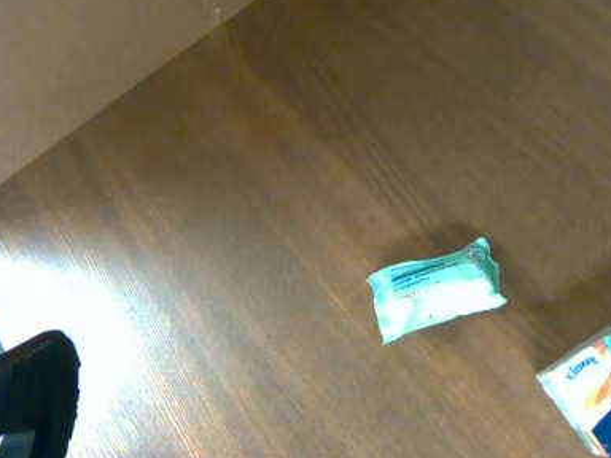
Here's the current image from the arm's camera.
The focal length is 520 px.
Q: Tell me the distance from the viewpoint to the small green packet at (431, 291).
1. 45 centimetres
2. 65 centimetres
A: 1
Q: What lateral correction lines the TCP up with the small green packet at (431, 291)?
1. 6 centimetres left
2. 6 centimetres right
A: 2
